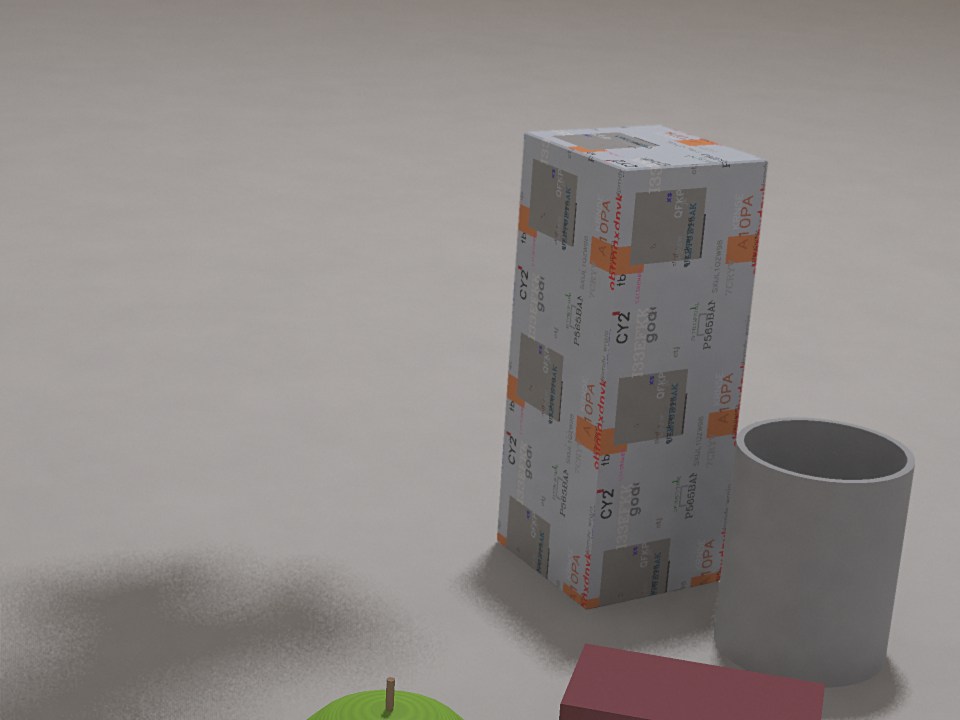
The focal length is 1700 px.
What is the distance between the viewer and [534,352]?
2.402ft

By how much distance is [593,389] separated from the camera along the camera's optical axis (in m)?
0.695

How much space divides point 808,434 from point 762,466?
6.0 centimetres

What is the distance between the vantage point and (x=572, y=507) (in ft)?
2.359

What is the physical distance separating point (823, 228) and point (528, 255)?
73.0 cm

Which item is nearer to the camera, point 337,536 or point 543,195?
point 543,195

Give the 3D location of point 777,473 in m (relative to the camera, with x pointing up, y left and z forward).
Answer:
(-0.043, -0.114, 0.648)

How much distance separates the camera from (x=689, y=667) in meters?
0.563

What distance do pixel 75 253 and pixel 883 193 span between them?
74.6 cm

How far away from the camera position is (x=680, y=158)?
68.4 cm

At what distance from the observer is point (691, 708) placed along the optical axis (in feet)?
1.765

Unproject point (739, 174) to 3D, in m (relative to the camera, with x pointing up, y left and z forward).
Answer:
(0.075, -0.105, 0.688)

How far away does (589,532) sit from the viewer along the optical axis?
70.9 centimetres

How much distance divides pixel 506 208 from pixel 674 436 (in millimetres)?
713

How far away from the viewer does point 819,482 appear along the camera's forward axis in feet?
2.104

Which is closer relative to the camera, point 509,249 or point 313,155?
point 509,249

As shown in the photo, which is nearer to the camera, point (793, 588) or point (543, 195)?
point (793, 588)
